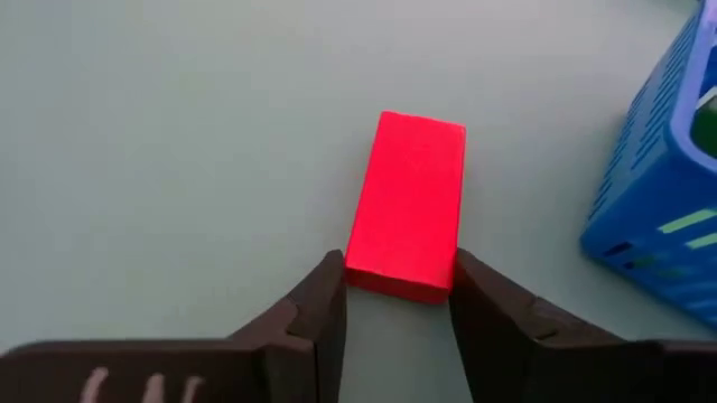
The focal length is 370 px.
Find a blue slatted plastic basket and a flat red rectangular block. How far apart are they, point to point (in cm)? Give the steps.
Blue slatted plastic basket: pixel (663, 178), depth ~ 7.9 cm
Flat red rectangular block: pixel (407, 202), depth ~ 11.5 cm
Gap in the image plane ~ 5.2 cm
Depth gap = 11.5 - 7.9 = 3.6 cm
Straight-line distance = sqrt(gap in the image plane**2 + depth gap**2) = sqrt(5.2**2 + 3.6**2) = 6.3 cm
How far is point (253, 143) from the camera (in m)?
0.135
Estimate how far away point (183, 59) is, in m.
0.154
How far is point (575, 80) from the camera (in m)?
0.175
